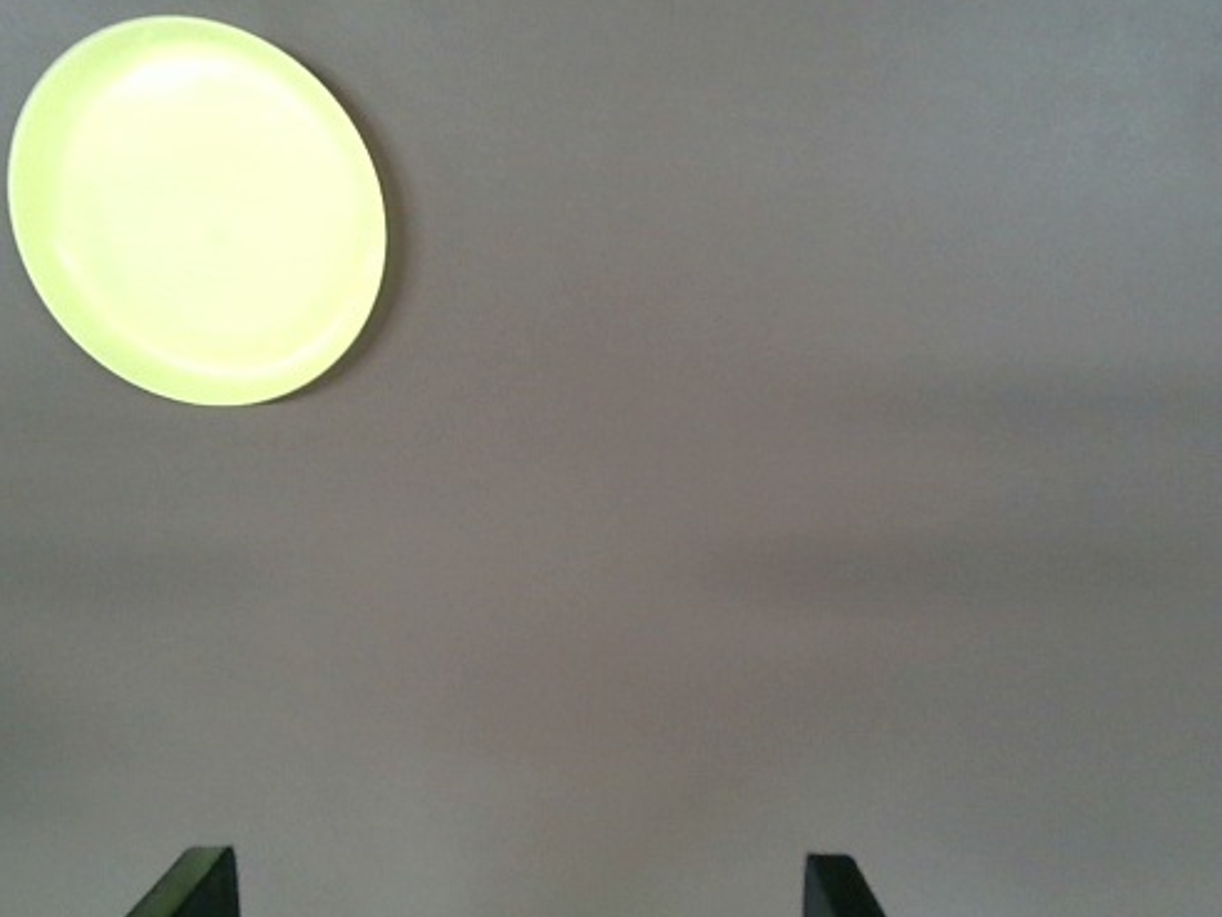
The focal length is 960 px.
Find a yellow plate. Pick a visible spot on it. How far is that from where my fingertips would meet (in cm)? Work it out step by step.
Where the fingertips would meet: at (531, 878), depth ≈ 16.4 cm
Yellow plate: at (194, 187), depth ≈ 48.1 cm
Ahead = object depth - fingertip depth = 48.1 - 16.4 = 31.7 cm
Right of the fingertips ≈ -19.1 cm
Down from the fingertips ≈ -23.1 cm
Straight-line distance = sqrt(ahead^2 + right^2 + down^2) = sqrt(31.7^2 + (-19.1)^2 + (-23.1)^2) = 43.6 cm
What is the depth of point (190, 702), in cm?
59.1
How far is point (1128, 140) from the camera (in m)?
0.487
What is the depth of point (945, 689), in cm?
60.1
